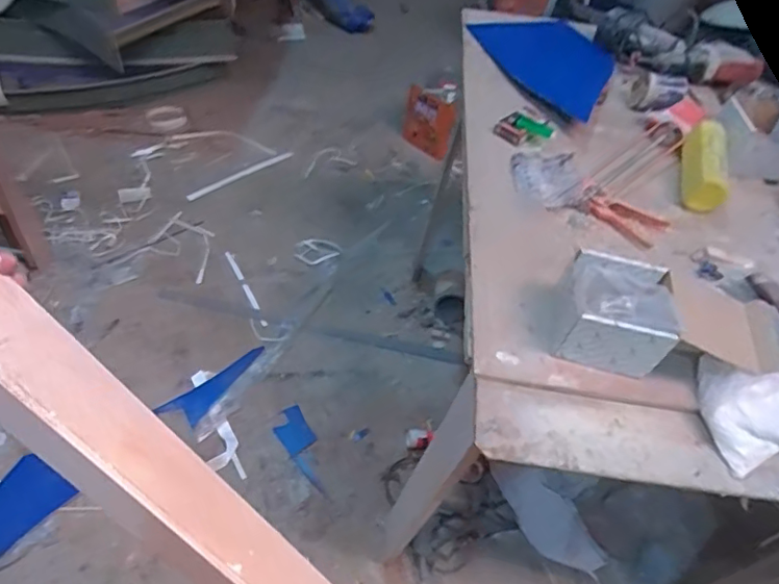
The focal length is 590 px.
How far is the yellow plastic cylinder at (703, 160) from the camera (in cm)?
102.2
